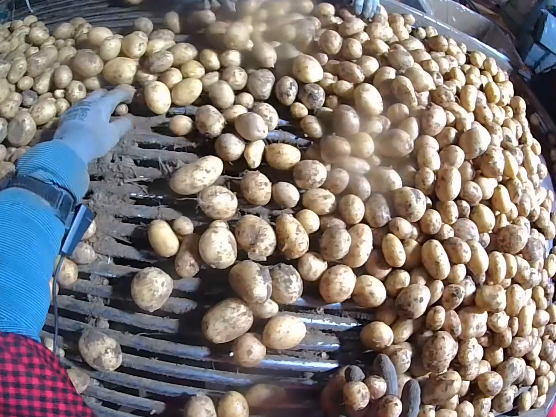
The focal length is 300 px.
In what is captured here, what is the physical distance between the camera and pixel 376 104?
455mm

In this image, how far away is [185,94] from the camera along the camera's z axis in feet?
1.418

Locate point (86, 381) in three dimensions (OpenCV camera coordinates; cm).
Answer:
(-25.2, 23.0, 29.6)

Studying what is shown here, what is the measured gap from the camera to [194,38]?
527 mm

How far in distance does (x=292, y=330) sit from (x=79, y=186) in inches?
12.29

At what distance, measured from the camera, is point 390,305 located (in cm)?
39.6

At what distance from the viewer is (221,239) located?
353mm

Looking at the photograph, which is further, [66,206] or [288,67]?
[288,67]

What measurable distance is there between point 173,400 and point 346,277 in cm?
28.7

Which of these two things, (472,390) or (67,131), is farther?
(472,390)

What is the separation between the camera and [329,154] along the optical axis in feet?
1.385

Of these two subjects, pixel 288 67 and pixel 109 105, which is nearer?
pixel 109 105

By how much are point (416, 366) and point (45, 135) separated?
26.76 inches

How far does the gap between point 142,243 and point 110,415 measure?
25.7 centimetres

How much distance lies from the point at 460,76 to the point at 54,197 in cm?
74.3

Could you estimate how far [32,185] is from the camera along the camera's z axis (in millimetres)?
238

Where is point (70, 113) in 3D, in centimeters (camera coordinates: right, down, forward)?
(-27.2, -13.9, 32.3)

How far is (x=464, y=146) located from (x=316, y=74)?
0.901 feet

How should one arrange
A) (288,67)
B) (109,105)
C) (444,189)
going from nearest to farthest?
(109,105), (444,189), (288,67)

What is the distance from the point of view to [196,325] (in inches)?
14.60

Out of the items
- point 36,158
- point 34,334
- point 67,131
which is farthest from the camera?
point 67,131

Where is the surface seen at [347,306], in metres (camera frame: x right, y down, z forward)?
(0.104, 0.139, 0.414)

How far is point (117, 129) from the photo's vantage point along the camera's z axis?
1.246 feet
